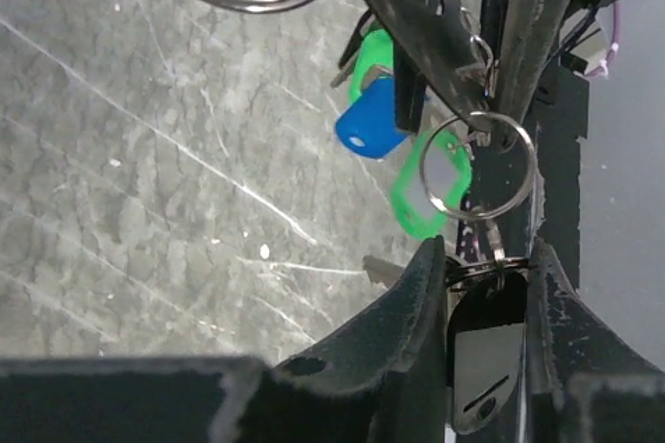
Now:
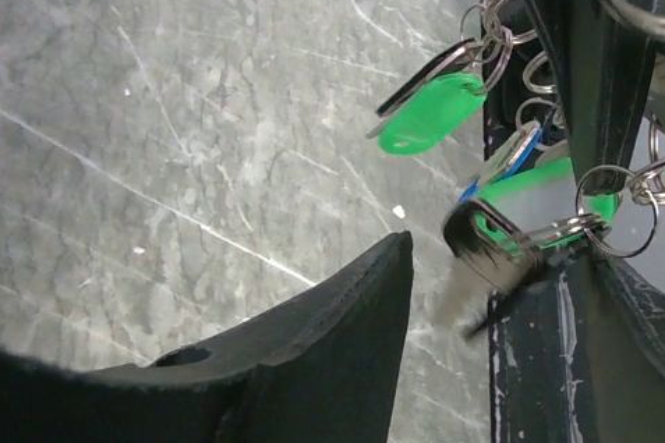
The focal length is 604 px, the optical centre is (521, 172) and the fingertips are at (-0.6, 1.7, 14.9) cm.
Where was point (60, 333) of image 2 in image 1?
[31, 233]
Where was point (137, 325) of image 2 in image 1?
[106, 233]
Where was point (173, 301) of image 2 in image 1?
[144, 215]
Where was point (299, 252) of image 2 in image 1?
[272, 183]
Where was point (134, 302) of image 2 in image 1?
[106, 212]
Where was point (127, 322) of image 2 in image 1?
[97, 229]
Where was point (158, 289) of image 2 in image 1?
[130, 201]
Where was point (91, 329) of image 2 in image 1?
[61, 232]
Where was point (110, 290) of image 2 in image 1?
[84, 197]
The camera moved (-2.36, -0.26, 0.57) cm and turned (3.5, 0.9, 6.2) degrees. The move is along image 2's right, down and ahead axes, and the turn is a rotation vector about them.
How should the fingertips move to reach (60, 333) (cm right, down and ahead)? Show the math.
In image 1: (31, 233)
Lens distortion: small
With the camera's turn undone = (31, 233) rotated by (-3.5, -0.9, -6.2) degrees = (21, 326)
Shift in x = 21 - 60 = -39 px
Pixels from centre = 21 - 521 = -500 px
Depth = (focal length * move right - pixels from centre * move ahead) / shift = (604 * (-2.36) - (-500) * 0.57) / (-39) = (-1425.44 - (-285)) / (-39) = -1140.44 / (-39) = 29.2 cm
Right of the camera: about -22.6 cm
Down from the camera: about 7.9 cm
Offset = (right, down, depth) - fingertips = (-22.6, 7.9, 29.2) - (-0.6, 1.7, 14.9) = (-22.0, 6.2, 14.3) cm
Would the fingertips close on that exact spot? no
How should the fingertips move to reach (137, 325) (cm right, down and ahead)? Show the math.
In image 1: (106, 233)
Lens distortion: small
With the camera's turn undone = (106, 233) rotated by (-3.5, -0.9, -6.2) degrees = (99, 318)
Shift in x = 99 - 137 = -38 px
Pixels from centre = 99 - 521 = -422 px
Depth = (focal length * move right - pixels from centre * move ahead) / shift = (604 * (-2.36) - (-422) * 0.57) / (-38) = (-1425.44 - (-240.54)) / (-38) = -1184.9 / (-38) = 31.2 cm
Right of the camera: about -20.1 cm
Down from the camera: about 8.0 cm
Offset = (right, down, depth) - fingertips = (-20.1, 8.0, 31.2) - (-0.6, 1.7, 14.9) = (-19.5, 6.3, 16.3) cm
Would the fingertips close on that exact spot? no
